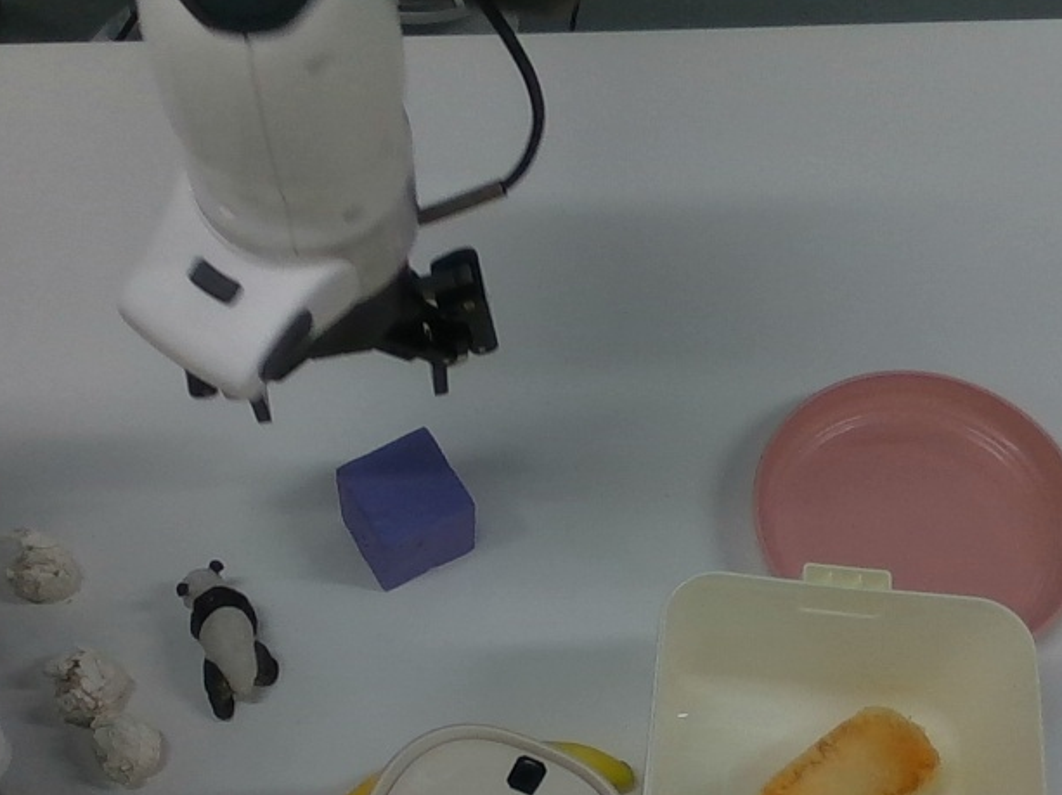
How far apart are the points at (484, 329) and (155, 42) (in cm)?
26.6
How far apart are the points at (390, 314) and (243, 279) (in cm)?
9.8
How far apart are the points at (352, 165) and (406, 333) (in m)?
0.202
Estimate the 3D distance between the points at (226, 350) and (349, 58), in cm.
13.9
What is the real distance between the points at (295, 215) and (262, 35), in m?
0.096
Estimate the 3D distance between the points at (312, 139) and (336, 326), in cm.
14.6
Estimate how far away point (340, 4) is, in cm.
48.3
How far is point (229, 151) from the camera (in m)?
0.529
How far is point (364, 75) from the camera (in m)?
0.512
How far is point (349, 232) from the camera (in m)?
0.589
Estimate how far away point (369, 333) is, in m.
0.680
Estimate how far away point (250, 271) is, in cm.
59.6
